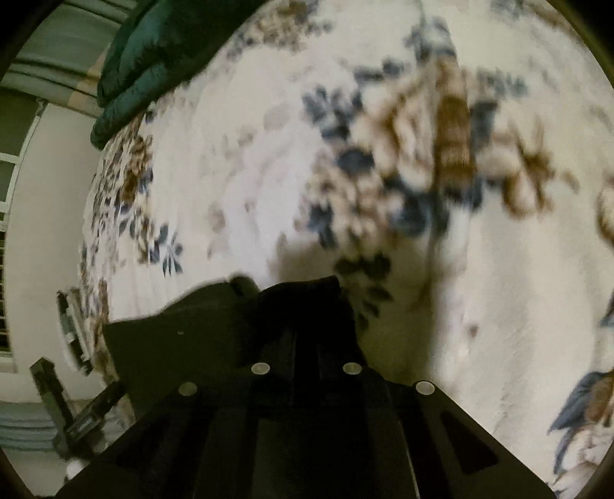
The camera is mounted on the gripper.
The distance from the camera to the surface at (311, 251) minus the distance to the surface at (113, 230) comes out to -8.3 inches.
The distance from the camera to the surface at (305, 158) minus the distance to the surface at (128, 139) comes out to -10.7 inches.
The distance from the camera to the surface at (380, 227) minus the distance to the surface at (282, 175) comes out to -1.5 inches.
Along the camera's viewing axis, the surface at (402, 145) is 5.2 inches out.
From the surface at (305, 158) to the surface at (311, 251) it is 2.9 inches.
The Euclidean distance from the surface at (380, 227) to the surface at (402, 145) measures 2.3 inches.
